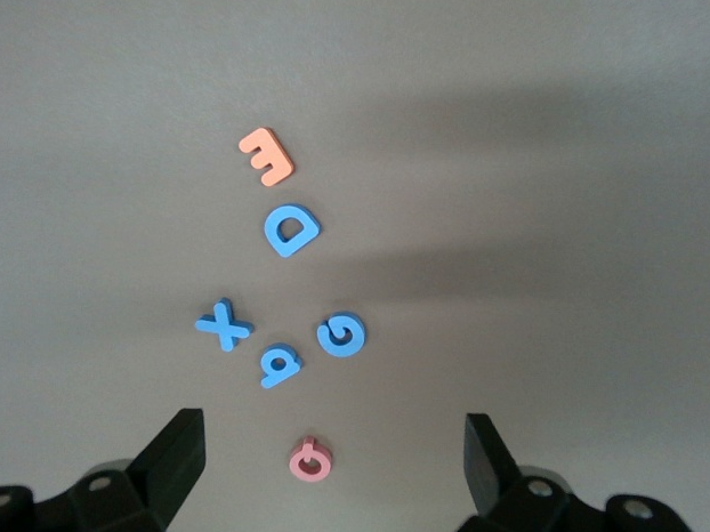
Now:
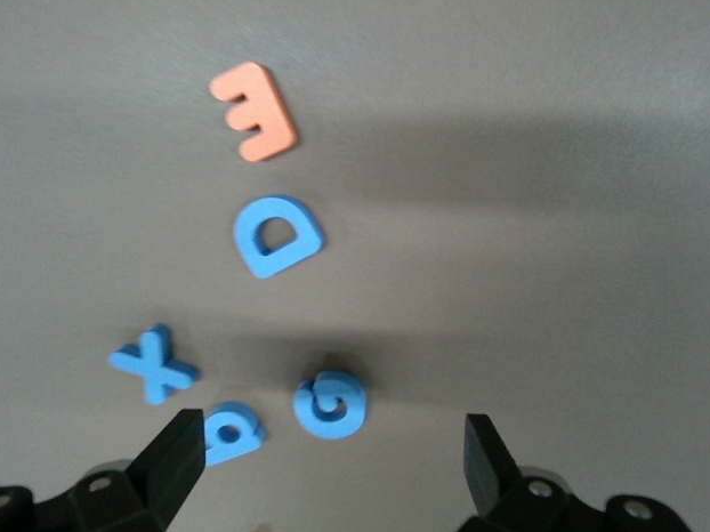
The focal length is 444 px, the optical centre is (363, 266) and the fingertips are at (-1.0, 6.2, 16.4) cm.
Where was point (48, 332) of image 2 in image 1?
[153, 314]
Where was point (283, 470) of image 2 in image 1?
[317, 385]
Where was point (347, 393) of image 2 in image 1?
[351, 323]
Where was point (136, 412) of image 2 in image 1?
[216, 358]
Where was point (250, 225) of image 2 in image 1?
[273, 225]
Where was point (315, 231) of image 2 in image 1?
[314, 222]
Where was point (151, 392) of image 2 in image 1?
[224, 343]
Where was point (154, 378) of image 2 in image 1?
[225, 333]
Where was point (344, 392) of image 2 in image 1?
[349, 323]
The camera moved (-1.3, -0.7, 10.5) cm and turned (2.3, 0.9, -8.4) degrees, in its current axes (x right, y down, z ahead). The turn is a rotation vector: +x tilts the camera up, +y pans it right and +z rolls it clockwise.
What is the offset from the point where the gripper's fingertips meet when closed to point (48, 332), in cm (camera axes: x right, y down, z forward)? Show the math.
Same point in image 1: (153, 314)
Lens distortion: small
Without the rotation = (153, 314) rotated by (-2.3, -0.9, 8.4) degrees = (137, 300)
Disparity in x = 137 - 48 = 89 px
Pixels from centre = 137 - 363 = -226 px
Depth = (focal length * move right - pixels from centre * move ahead) / disparity = (444 * (-1.3) - (-226) * 10.5) / 89 = (-577.2 - (-2373)) / 89 = 1795.8 / 89 = 20.2 cm
Right of the camera ~ -14.5 cm
Down from the camera ~ 3.1 cm
Offset = (right, down, depth) - fingertips = (-14.5, 3.1, 20.2) - (-1.0, 6.2, 16.4) = (-13.5, -3.1, 3.8) cm
Between the fingers? no
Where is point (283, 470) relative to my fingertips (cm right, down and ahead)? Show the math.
Same point in image 1: (317, 385)
Lens distortion: small
Without the rotation = (317, 385) rotated by (-2.3, -0.9, 8.4) degrees = (291, 396)
Disparity in y = 396 - 470 = -74 px
Pixels from centre = 396 - 266 = 130 px
Depth = (focal length * move down - pixels from centre * move ahead) / disparity = (444 * (-0.7) - 130 * 10.5) / (-74) = (-310.8 - 1365) / (-74) = -1675.8 / (-74) = 22.6 cm
Right of the camera = (x - centre x) * depth / focal length = (283 - 363) * 22.6 / 444 = -4.1 cm
Down from the camera = (y - centre y) * depth / focal length = (470 - 266) * 22.6 / 444 = 10.4 cm
Offset = (right, down, depth) - fingertips = (-4.1, 10.4, 22.6) - (-1.0, 6.2, 16.4) = (-3.1, 4.2, 6.2) cm
Between the fingers? no
